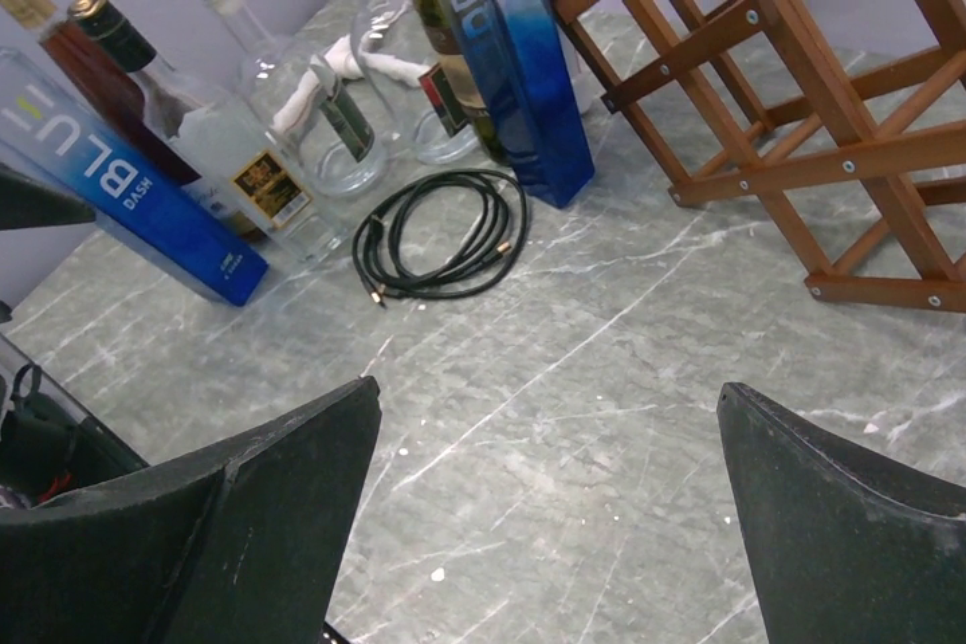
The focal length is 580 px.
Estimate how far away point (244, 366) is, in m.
0.58
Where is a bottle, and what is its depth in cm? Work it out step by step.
Location: (200, 120)
Opposite edges: (179, 153), (231, 95)
Size in the image = sqrt((231 - 179)**2 + (153 - 95)**2) = 78 px
Actual size ~ 6.5 cm
Depth = focal length * actual size / size in the image = 580 * 6.5 / 78 = 48.3 cm
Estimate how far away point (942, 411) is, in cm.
41.1
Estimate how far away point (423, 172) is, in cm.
65.8
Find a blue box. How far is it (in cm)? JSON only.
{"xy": [505, 30], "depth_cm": 45.3}
